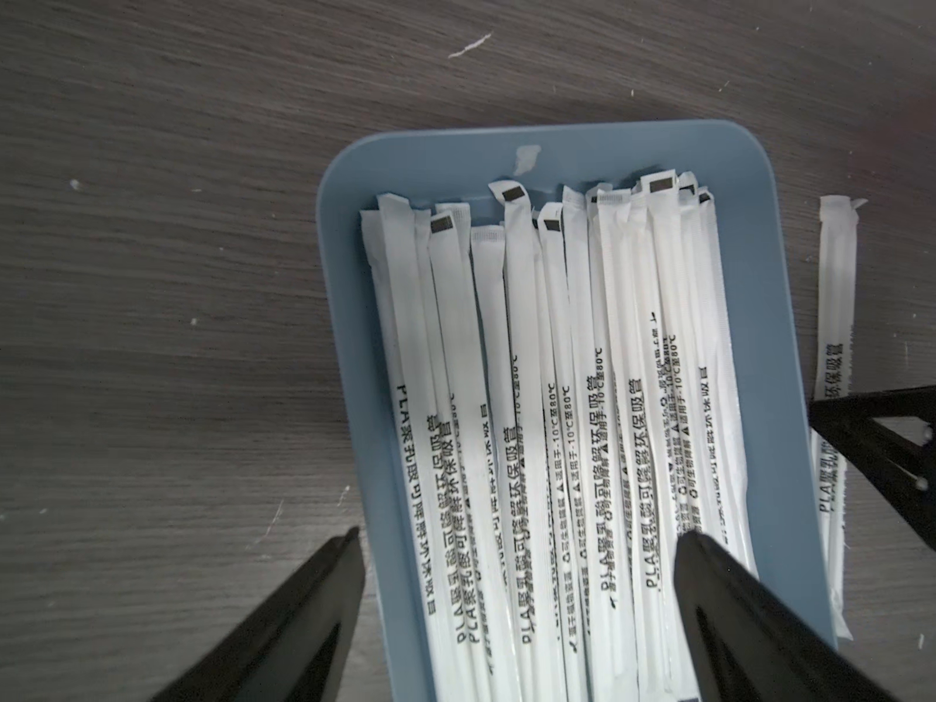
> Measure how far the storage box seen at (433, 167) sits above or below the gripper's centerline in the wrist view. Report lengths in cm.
8 up
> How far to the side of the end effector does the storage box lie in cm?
3 left
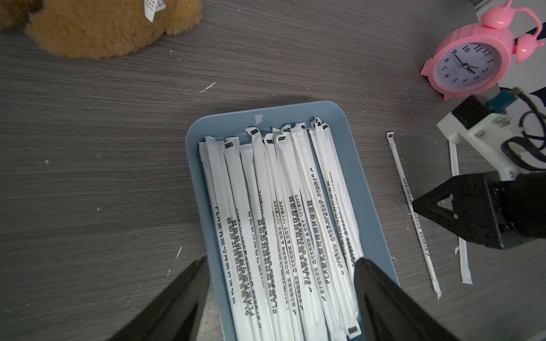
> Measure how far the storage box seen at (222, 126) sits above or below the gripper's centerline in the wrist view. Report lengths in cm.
3 up
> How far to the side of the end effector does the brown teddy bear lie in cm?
17 left
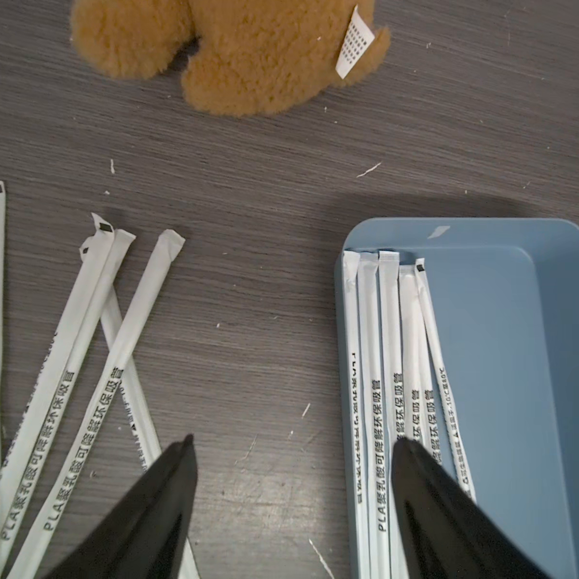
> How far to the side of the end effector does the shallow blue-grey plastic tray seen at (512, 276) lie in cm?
18 right
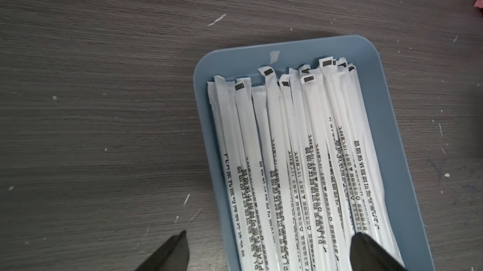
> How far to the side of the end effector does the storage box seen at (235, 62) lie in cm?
3 left
